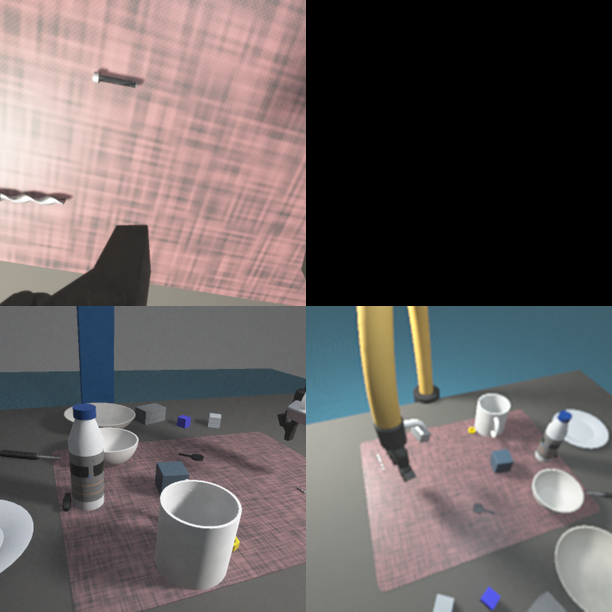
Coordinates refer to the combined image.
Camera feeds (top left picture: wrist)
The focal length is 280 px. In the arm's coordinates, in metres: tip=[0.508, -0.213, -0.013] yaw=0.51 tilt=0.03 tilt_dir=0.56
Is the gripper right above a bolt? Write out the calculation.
Bolt: at (113, 80)
Where the gripper would land: (204, 154)
Gap right in the image: about -0.041 m
Gap up in the image: about 0.038 m
Image right, in the arm's axes = (cos(yaw), sin(yaw)) = (cos(0.51), sin(0.51)) = (0.873, 0.488)
Image up, in the arm's axes = (-sin(yaw), cos(yaw)) = (-0.488, 0.873)
Move = gap right * image right + gap up * image up = -0.041 * (0.873, 0.488) + 0.038 * (-0.488, 0.873) = (-0.054, 0.013) m
Goal = tip + move = (0.508, -0.213) + (-0.054, 0.013) = (0.454, -0.200) m
Length of the move = sqrt((-0.054)^2 + 0.013^2) = 0.056 m
Lined up (within 0.02 m)? 0.056 >= 0.02, so no
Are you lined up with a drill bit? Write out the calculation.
Drill bit: at (23, 198)
Where the gripper would land: (204, 154)
Gap right in the image: about -0.091 m
Gap up in the image: about -0.021 m
Image right, in the arm's axes = (cos(yaw), sin(yaw)) = (cos(0.51), sin(0.51)) = (0.873, 0.488)
Image up, in the arm's axes = (-sin(yaw), cos(yaw)) = (-0.488, 0.873)
Move = gap right * image right + gap up * image up = -0.091 * (0.873, 0.488) + (-0.021) * (-0.488, 0.873) = (-0.069, -0.063) m
Goal = tip + move = (0.508, -0.213) + (-0.069, -0.063) = (0.439, -0.276) m
Length of the move = sqrt((-0.069)^2 + (-0.063)^2) = 0.093 m
Lined up (within 0.02 m)? 0.093 >= 0.02, so no
